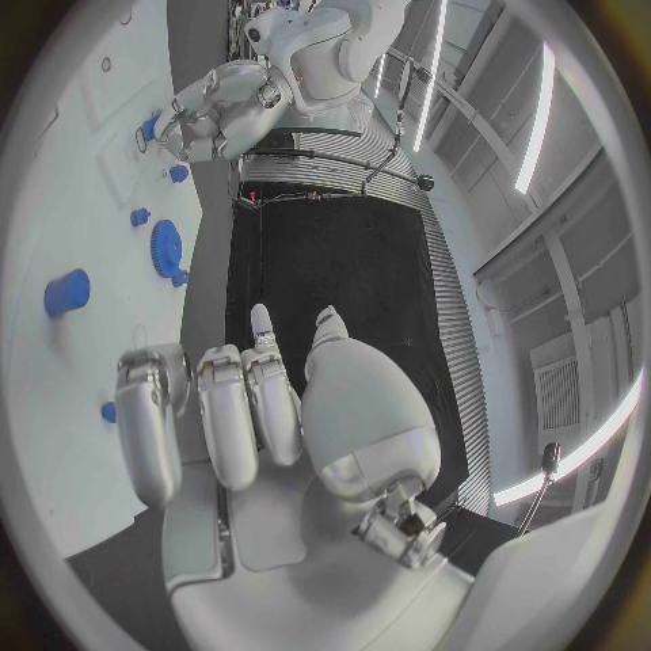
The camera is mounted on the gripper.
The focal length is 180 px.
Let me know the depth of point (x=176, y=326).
22.3 cm
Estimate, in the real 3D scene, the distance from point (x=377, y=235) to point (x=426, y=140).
276.2 cm
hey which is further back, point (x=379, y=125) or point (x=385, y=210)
Point (x=379, y=125)
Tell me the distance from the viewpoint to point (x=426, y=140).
222.8 cm
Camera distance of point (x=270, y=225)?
94.1 cm
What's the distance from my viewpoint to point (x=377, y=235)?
116.0 cm
